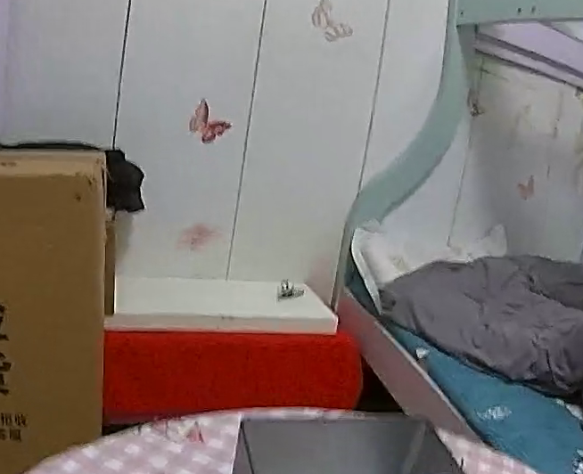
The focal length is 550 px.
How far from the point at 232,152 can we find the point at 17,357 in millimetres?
942

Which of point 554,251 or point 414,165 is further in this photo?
point 554,251

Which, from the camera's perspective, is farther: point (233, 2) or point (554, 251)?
point (554, 251)

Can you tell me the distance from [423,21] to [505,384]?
1.169 meters

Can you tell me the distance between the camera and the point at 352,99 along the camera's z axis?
67.96 inches

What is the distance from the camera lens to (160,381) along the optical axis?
1.402 meters

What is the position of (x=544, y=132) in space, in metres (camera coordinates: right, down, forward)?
(0.979, -0.430, 1.949)

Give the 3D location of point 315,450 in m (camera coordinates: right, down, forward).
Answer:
(0.020, 0.150, 0.372)

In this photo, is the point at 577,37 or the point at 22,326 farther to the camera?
the point at 577,37

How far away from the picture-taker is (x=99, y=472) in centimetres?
35.9

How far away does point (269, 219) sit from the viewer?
5.762 ft

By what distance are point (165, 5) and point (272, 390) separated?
3.807ft

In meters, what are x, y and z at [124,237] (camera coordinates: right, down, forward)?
(-0.508, -0.006, 1.635)

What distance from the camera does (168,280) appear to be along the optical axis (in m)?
1.670

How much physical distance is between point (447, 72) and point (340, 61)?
0.379 meters

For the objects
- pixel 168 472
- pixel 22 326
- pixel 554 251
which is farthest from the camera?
pixel 554 251

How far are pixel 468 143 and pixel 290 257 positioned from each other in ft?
2.487

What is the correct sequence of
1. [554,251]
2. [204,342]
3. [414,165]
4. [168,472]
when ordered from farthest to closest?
[554,251] → [414,165] → [204,342] → [168,472]

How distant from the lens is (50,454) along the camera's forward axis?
100.2 centimetres

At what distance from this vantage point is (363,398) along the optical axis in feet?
5.846

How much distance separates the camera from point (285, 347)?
1.486m

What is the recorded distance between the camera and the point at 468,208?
193.5 cm

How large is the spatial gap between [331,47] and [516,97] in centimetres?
73.5
